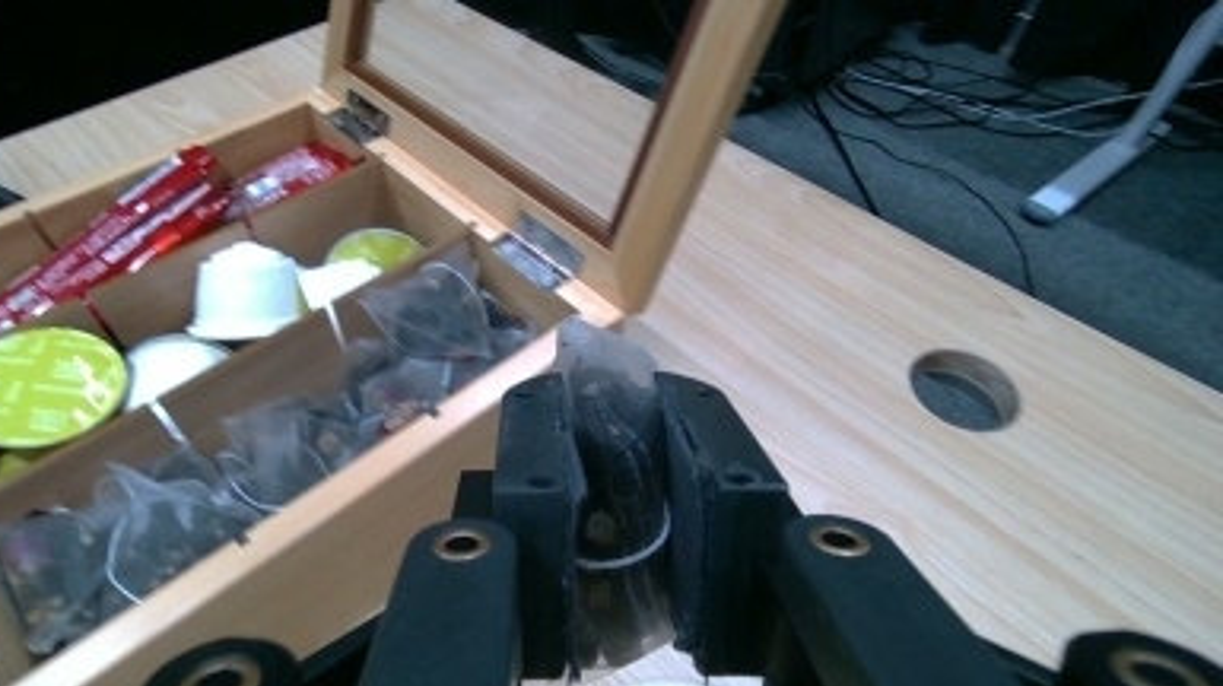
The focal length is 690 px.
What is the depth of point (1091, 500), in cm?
29.0
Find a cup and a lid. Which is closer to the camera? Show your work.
Cup: at (249, 293), depth ≈ 27.3 cm
Lid: at (36, 385), depth ≈ 24.4 cm
Compare the depths: 24.4 < 27.3
Answer: lid
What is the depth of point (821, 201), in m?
0.418
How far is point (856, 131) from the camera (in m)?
1.607
